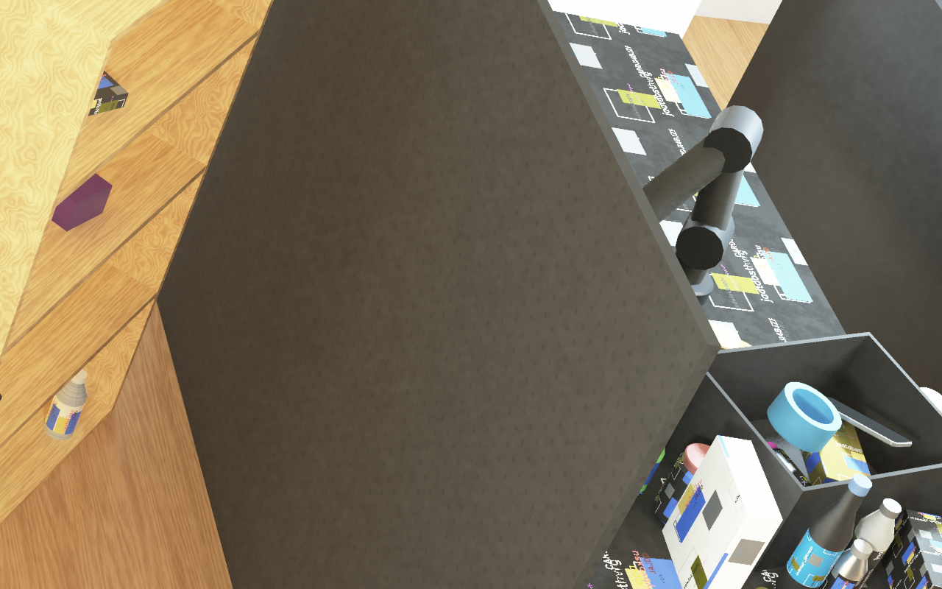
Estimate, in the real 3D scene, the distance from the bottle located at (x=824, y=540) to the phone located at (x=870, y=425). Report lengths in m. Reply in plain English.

The direct distance between the bottle located at (x=824, y=540) and the phone located at (x=870, y=425) works out to 0.31 m.

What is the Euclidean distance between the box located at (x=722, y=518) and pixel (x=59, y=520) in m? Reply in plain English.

The real-world distance between the box located at (x=722, y=518) and pixel (x=59, y=520) is approximately 1.45 m.

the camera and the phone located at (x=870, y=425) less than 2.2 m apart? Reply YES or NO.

NO

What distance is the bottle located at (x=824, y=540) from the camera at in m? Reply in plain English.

Measured from the camera, the bottle located at (x=824, y=540) is 3.67 m away.

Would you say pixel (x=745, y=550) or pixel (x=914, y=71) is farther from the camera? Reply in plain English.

Of pixel (x=745, y=550) and pixel (x=914, y=71), the more distant from the viewpoint is pixel (x=914, y=71).

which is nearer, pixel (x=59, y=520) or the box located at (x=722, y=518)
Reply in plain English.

In the comparison between pixel (x=59, y=520) and the box located at (x=722, y=518), the closer to the camera is the box located at (x=722, y=518).

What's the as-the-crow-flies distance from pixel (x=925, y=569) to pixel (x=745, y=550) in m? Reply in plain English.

The vector from pixel (x=925, y=569) to pixel (x=745, y=550) has a length of 0.35 m.

